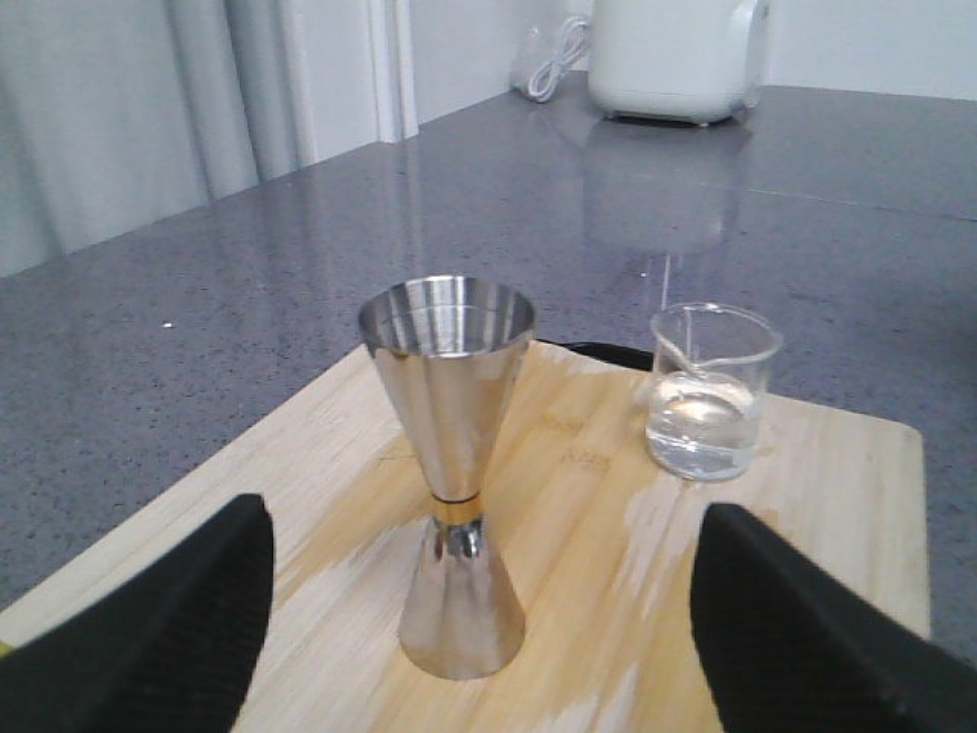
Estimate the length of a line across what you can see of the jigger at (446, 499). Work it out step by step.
Physical size ≈ 12.3 cm
Edges: (446, 275), (446, 677)
Apparent size = 677 − 275 = 402 px
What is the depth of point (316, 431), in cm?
34.4
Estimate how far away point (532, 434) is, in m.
0.343
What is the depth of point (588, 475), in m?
0.318
